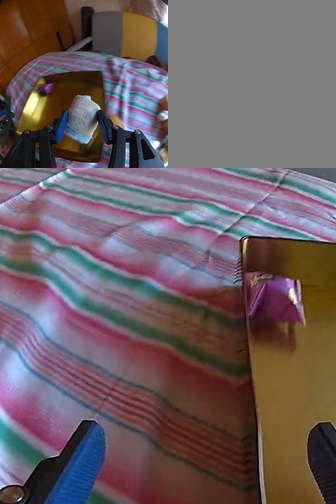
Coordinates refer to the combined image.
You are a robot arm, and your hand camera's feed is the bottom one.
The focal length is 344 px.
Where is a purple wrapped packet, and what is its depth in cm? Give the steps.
Position in the image: (275, 302)
Edge pixels: (271, 275), (277, 324)
Span in pixels = sqrt((277 - 271)^2 + (324 - 275)^2) = 49 px
Actual span: about 4.1 cm
Depth = focal length * actual span / span in pixels = 344 * 4.1 / 49 = 28.8 cm
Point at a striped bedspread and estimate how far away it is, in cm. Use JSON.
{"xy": [73, 287], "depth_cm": 30.3}
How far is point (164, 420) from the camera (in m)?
0.220
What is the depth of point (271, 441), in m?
0.213
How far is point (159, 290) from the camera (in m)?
0.311
